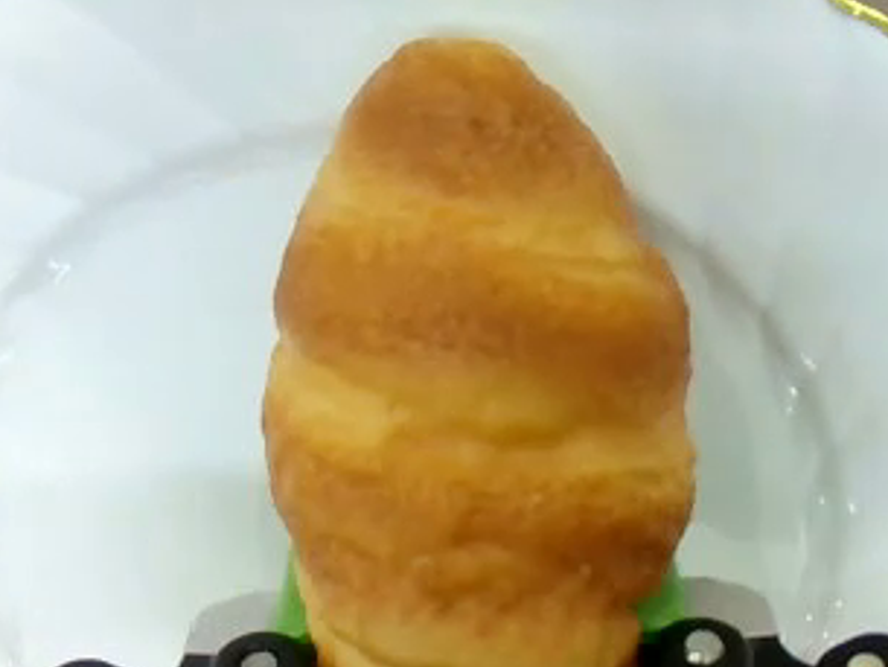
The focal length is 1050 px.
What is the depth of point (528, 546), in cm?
10.2
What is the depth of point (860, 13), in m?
0.120
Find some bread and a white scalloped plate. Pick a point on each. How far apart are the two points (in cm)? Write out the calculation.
Bread: pixel (484, 397), depth ≈ 10.3 cm
White scalloped plate: pixel (24, 310), depth ≈ 14.4 cm
Offset across the image ≈ 6.4 cm
Depth offset = 14.4 - 10.3 = 4.1 cm
Straight-line distance = sqrt(offset across the image^2 + depth offset^2) = sqrt(6.4^2 + 4.1^2) = 7.6 cm
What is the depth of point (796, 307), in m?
0.133
